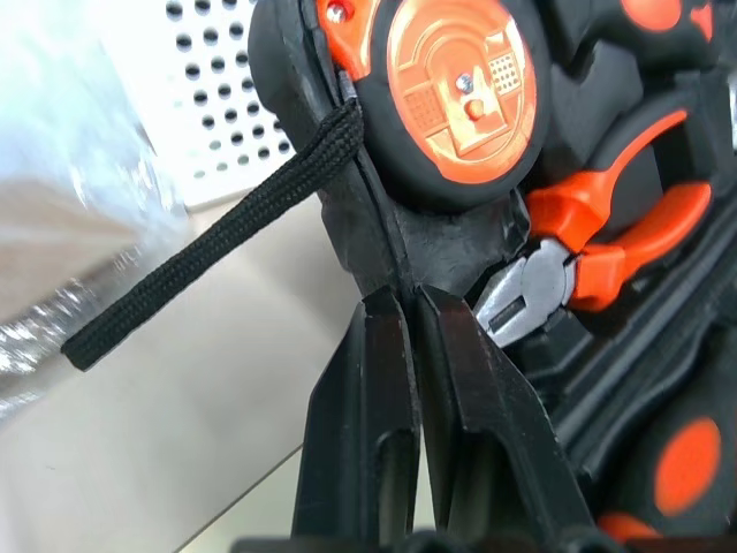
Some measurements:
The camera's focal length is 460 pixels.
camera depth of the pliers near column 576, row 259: 13.6 centimeters
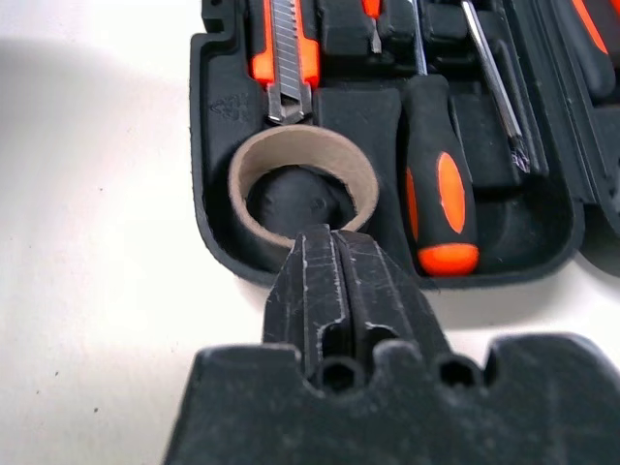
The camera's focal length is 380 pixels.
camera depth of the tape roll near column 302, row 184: 14.9 centimeters
